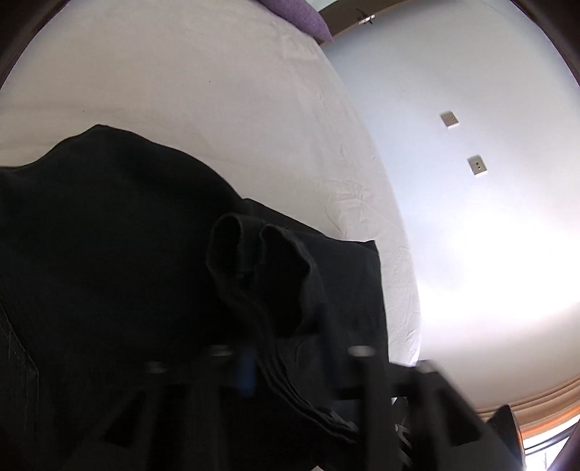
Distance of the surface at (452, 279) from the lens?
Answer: Estimated at 1.164 meters.
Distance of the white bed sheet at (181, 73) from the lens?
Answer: Estimated at 0.143 meters.
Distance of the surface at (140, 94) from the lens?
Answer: Estimated at 0.113 meters.
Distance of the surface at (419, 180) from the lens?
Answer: Estimated at 1.173 meters.
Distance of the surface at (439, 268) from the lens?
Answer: Estimated at 1.204 meters.
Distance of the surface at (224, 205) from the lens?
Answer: Estimated at 0.147 meters.
